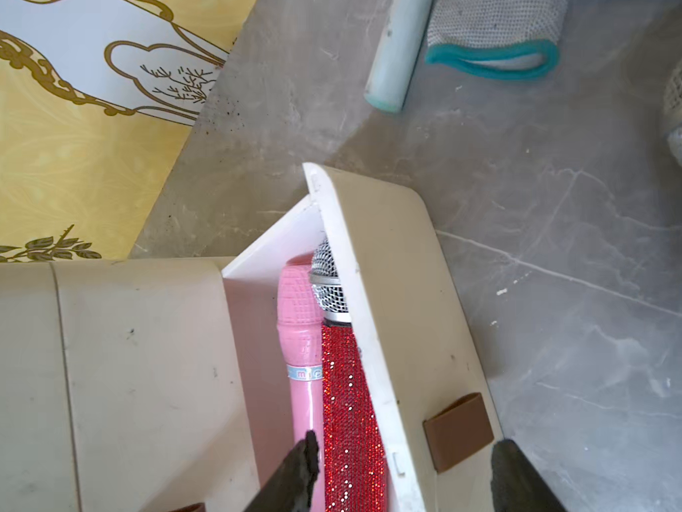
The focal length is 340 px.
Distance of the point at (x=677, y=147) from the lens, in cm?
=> Around 10.1 centimetres
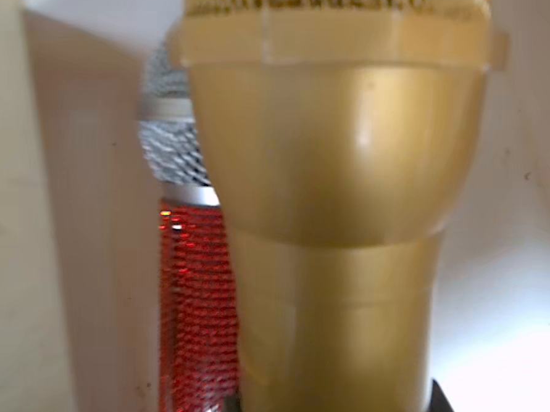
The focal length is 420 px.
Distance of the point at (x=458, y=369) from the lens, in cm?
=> Around 20.6 centimetres
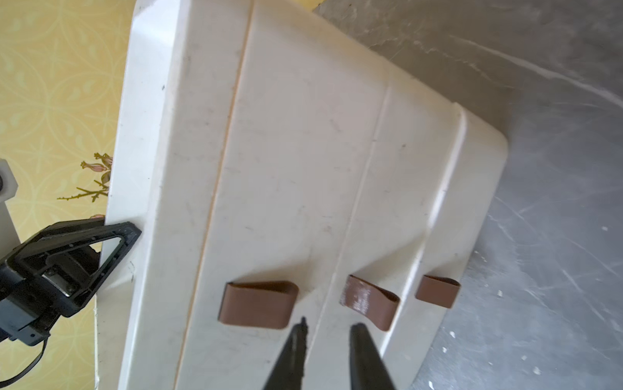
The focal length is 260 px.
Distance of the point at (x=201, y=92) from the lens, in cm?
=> Around 9.3 centimetres
